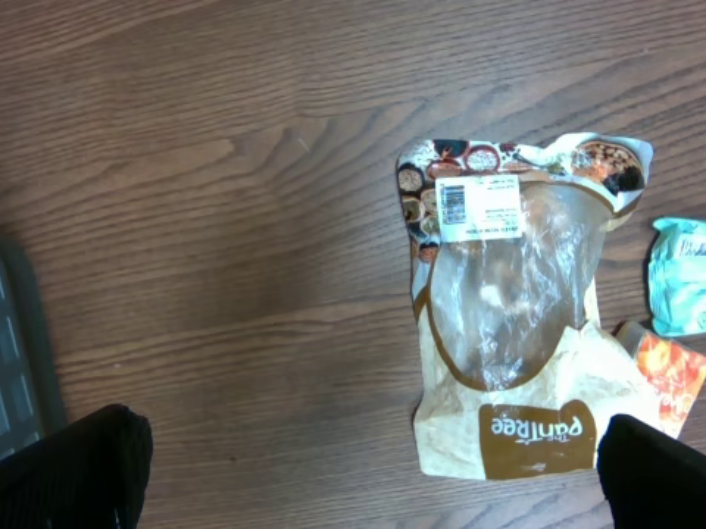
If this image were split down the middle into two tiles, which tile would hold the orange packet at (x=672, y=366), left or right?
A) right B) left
A) right
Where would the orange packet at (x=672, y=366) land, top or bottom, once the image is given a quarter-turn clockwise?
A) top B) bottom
B) bottom
